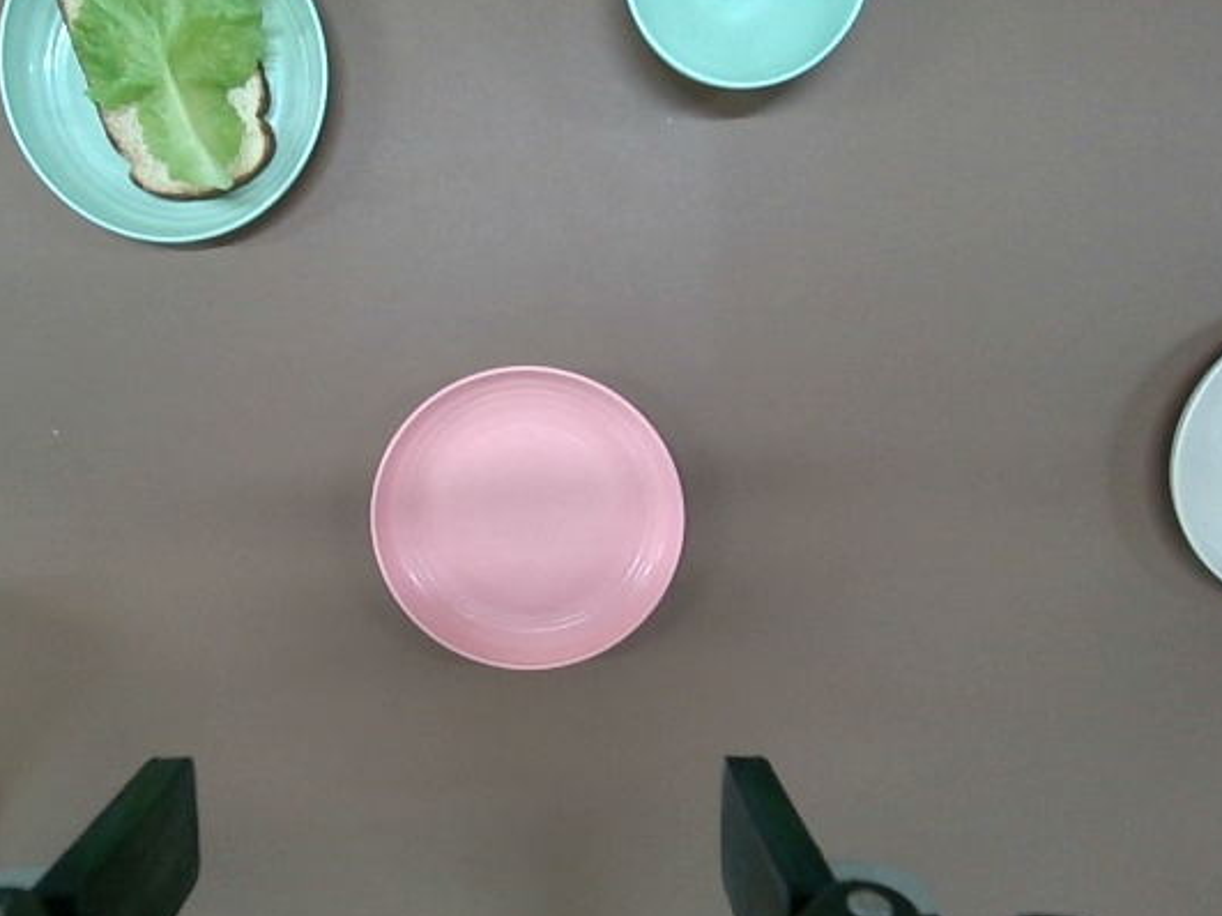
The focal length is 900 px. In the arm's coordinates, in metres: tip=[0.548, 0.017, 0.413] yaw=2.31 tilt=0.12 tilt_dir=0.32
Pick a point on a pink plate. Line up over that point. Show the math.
Pink plate: pixel (528, 516)
Spot straight below the gripper: (533, 409)
Offset right in the image ≈ -0.004 m
Offset up in the image ≈ -0.072 m
Image right, in the arm's axes = (cos(yaw), sin(yaw)) = (cos(2.31), sin(2.31)) = (-0.674, 0.739)
Image up, in the arm's axes = (-sin(yaw), cos(yaw)) = (-0.739, -0.674)
Move = offset right × image right + offset up × image up = -0.004 × (-0.674, 0.739) + (-0.072) × (-0.739, -0.674) = (0.056, 0.046) m
Goal = tip + move = (0.548, 0.017) + (0.056, 0.046) = (0.604, 0.063) m
Distance to move = √(0.056² + 0.046²) = 0.072 m
Already lined up (within 0.02 m)? 0.072 ≥ 0.02, so no
